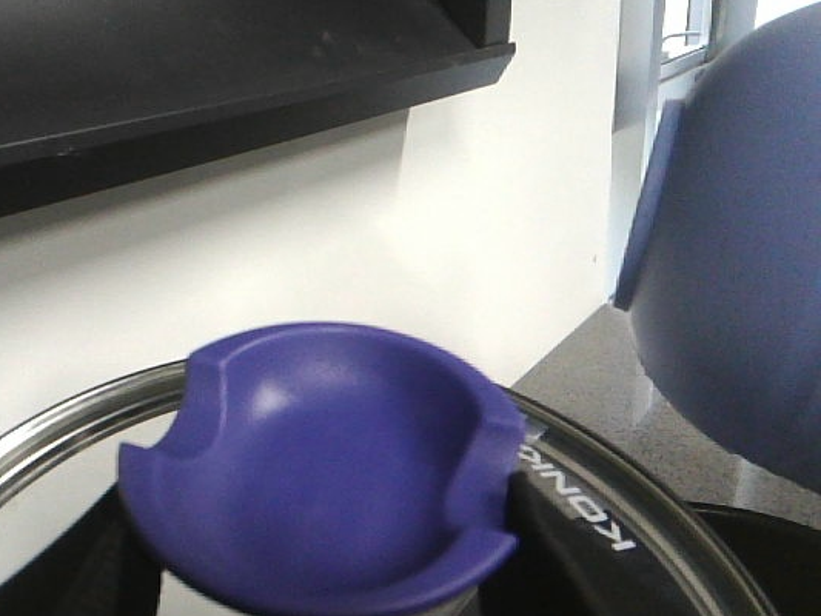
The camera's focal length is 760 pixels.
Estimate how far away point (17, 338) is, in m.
0.313
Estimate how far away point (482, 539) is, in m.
0.095
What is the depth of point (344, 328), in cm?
13.3
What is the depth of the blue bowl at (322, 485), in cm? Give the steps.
Physical size: about 5.4 cm
Opposite edges: (121, 457), (506, 489)
Size in the image = sqrt((506 - 121)^2 + (489 - 457)^2) = 386 px
Depth = focal length * physical size / size in the image = 760 * 5.4 / 386 = 10.6 cm
